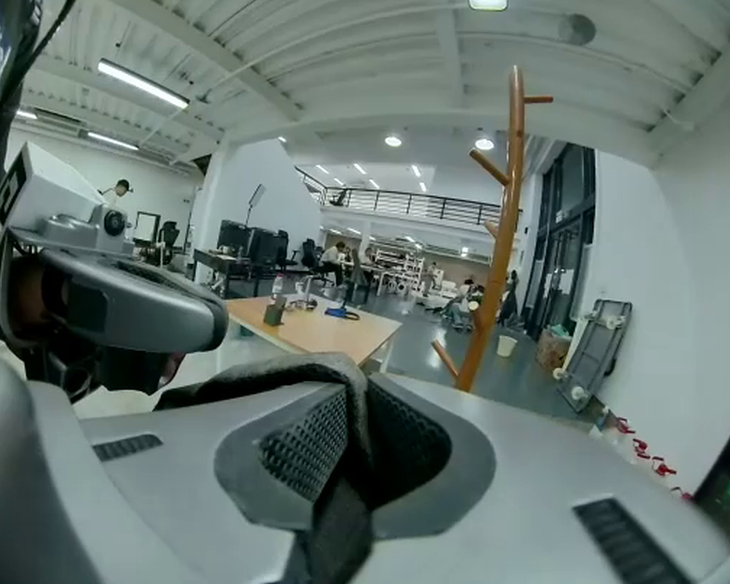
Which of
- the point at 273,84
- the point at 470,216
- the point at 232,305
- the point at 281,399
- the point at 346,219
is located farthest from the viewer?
the point at 346,219

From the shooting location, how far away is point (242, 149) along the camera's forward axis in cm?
300.6

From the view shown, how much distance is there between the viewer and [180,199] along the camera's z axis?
3.765 m

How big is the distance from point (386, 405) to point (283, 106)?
2933mm

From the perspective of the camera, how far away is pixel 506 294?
4628mm

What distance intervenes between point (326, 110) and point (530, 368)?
4021mm

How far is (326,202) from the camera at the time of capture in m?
5.388

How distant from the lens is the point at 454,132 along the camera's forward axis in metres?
3.494

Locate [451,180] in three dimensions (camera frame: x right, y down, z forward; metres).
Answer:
(2.021, -2.582, 4.517)

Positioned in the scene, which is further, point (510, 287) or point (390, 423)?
point (510, 287)

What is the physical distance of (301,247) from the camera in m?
5.236

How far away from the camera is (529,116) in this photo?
47.48 inches

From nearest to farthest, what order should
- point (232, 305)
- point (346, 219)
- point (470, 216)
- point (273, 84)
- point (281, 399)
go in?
point (281, 399) < point (232, 305) < point (273, 84) < point (470, 216) < point (346, 219)

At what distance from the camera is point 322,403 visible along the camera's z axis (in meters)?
0.088

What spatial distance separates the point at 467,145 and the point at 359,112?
3.089 metres

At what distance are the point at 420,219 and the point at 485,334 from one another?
16.731ft

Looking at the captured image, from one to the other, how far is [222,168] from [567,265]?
6.094 m

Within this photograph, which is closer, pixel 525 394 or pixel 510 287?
pixel 525 394

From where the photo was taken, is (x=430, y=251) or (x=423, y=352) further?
(x=430, y=251)

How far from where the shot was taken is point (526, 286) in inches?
176.01

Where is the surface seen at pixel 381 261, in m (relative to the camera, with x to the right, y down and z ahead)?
(0.411, -0.750, 5.338)

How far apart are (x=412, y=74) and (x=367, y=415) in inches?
91.17

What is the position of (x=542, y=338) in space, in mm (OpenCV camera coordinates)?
(2583, 722, 2671)
